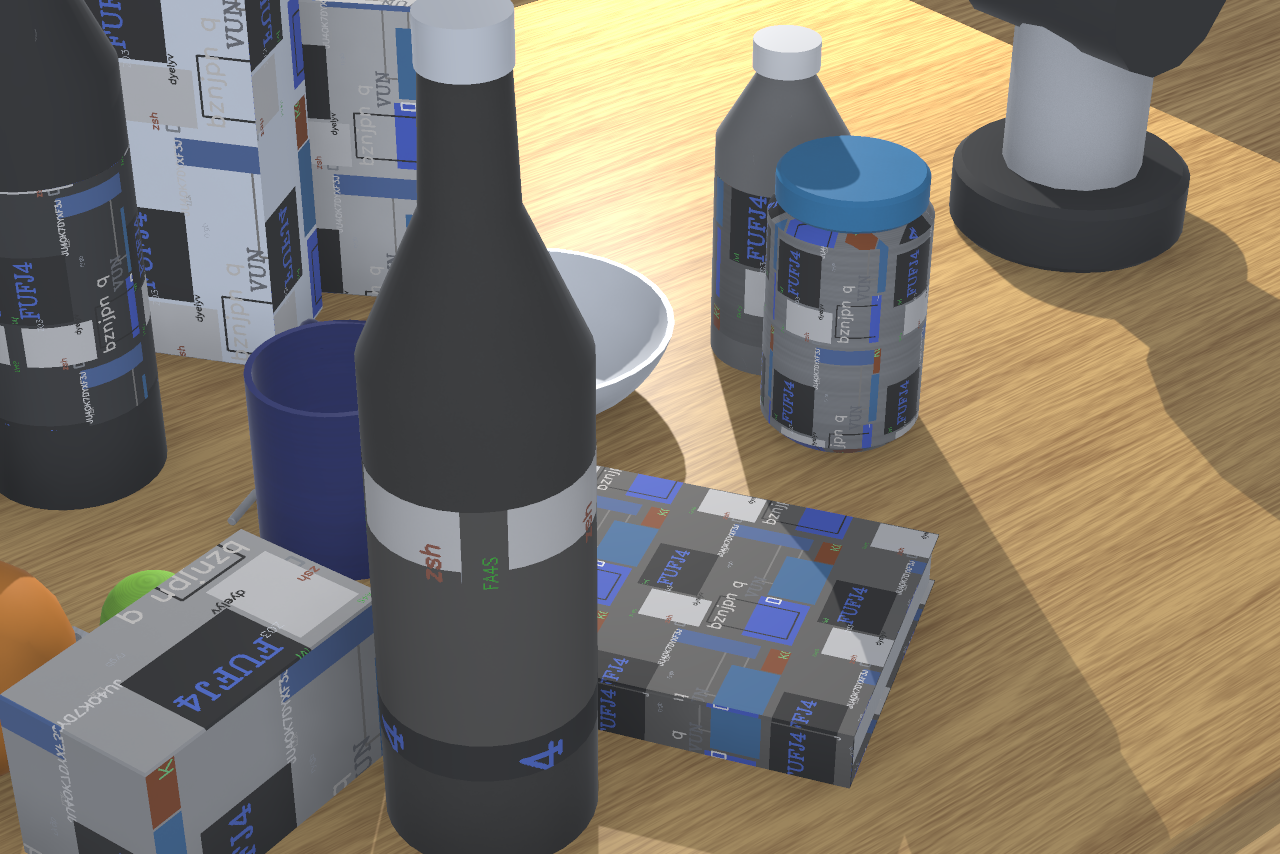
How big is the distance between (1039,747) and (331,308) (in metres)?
0.436

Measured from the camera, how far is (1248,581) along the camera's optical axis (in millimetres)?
949

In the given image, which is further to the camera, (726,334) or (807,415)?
(726,334)

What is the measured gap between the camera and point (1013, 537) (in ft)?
3.196

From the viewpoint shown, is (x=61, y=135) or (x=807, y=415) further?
(x=807, y=415)

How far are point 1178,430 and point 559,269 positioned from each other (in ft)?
0.964

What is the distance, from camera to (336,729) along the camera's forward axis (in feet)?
2.706

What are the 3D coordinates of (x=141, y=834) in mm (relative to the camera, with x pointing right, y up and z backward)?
(-162, -132, -760)

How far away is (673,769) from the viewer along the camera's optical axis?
852 mm

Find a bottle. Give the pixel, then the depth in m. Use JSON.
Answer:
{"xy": [479, 479], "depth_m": 0.719}

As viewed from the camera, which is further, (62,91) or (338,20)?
(338,20)

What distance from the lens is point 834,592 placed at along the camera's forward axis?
902 millimetres

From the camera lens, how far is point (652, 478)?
0.967 m

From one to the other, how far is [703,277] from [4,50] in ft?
1.287

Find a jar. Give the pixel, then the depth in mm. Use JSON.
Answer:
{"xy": [846, 293], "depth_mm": 976}

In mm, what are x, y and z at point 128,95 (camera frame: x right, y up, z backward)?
(-223, 145, -1022)

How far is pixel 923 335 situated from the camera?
3.329ft

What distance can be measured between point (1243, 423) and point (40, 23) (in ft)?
1.786

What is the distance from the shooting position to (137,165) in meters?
1.040
